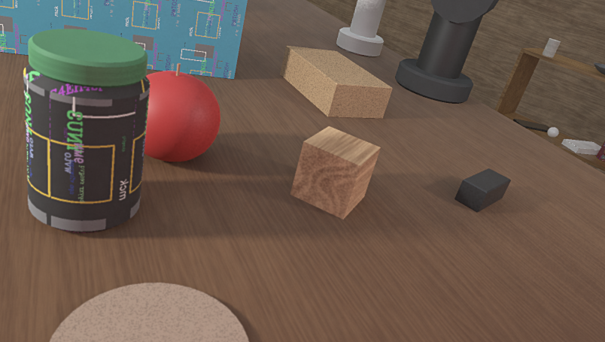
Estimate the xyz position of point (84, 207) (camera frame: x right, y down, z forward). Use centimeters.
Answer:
(-13.6, 2.3, 30.2)

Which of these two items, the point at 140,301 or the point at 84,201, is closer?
the point at 140,301

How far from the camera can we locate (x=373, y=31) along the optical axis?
0.961 meters

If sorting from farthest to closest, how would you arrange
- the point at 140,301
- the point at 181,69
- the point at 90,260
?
1. the point at 181,69
2. the point at 90,260
3. the point at 140,301

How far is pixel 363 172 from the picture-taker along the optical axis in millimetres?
402

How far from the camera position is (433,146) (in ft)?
1.994

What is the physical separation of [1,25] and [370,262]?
18.98 inches

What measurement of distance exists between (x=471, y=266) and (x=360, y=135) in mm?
238

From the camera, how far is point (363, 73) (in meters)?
0.666

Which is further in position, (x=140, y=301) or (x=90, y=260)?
(x=90, y=260)

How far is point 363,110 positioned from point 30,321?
18.50 inches

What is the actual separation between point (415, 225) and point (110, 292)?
0.258m

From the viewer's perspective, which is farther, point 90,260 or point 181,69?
point 181,69

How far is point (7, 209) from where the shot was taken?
32.1cm

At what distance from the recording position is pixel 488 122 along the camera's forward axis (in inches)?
29.83

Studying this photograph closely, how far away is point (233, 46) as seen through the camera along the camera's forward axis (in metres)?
0.634

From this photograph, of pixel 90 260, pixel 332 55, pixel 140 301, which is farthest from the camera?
pixel 332 55

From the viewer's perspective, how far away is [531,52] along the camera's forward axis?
1822 mm

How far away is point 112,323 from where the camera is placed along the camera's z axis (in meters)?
0.255

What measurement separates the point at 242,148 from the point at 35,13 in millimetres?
291

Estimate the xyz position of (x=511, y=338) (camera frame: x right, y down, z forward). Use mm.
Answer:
(140, 113, 323)

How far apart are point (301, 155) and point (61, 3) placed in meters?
0.352

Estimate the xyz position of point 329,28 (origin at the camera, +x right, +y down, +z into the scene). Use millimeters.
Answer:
(63, -338, 1140)
